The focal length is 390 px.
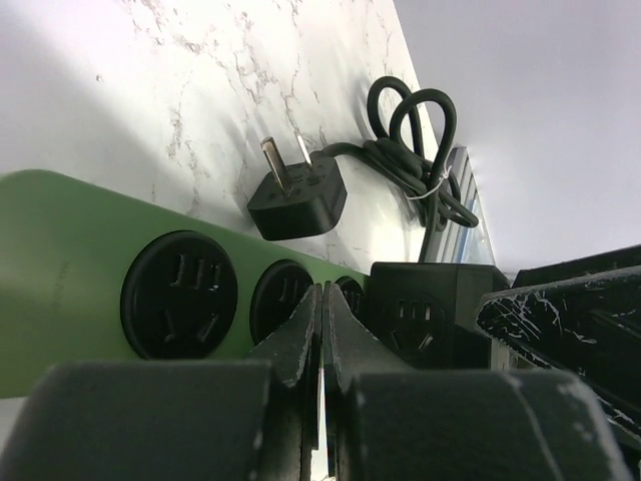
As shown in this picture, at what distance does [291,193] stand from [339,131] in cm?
8.6

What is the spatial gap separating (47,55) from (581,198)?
536 mm

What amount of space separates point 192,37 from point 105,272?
9.6cm

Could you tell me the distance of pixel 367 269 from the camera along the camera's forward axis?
0.861ft

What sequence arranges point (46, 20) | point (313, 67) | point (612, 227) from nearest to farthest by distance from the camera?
1. point (46, 20)
2. point (313, 67)
3. point (612, 227)

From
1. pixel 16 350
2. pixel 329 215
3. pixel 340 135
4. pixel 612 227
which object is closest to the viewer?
pixel 16 350

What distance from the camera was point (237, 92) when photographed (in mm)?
160

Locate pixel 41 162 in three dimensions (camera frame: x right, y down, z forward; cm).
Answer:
(-7.5, -2.1, 10.3)

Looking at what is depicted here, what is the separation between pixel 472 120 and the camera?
0.429m

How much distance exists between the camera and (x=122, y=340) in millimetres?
93

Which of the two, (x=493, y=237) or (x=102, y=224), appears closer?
(x=102, y=224)

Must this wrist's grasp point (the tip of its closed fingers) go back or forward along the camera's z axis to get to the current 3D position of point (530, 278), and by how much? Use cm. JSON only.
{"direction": "forward", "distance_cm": 5.3}

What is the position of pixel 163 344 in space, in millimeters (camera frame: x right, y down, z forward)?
(-42, 26, 100)

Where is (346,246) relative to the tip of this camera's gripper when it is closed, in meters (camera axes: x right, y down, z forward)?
(0.014, -0.016, 0.089)

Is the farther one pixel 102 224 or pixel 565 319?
pixel 565 319

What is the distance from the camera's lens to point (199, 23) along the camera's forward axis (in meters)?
0.143

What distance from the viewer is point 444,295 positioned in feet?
0.573

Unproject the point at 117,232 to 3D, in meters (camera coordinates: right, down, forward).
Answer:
(-0.049, -0.002, 0.091)

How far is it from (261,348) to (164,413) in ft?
0.181

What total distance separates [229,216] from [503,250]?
552 millimetres

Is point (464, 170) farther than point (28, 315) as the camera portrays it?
Yes

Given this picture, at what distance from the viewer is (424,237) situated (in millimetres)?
329

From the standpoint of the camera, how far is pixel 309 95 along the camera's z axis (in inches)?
7.96

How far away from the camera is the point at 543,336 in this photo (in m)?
0.125

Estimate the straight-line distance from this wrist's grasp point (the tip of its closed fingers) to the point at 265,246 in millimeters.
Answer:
29

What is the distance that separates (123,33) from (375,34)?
0.185m

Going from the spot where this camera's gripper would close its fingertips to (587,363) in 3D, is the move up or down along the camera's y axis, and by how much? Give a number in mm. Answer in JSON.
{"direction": "down", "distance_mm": 18}
